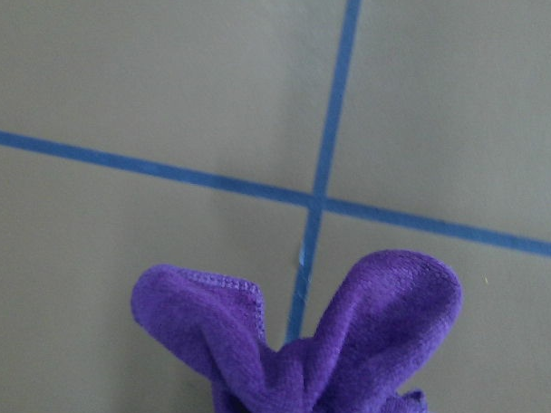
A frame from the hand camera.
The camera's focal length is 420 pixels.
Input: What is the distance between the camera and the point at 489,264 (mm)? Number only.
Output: 306
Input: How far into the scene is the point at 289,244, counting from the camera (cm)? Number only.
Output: 30.9
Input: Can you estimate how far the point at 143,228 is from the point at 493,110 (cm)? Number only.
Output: 27.6
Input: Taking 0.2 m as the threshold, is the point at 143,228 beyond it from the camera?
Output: Yes.
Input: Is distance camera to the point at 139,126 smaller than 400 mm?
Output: Yes.
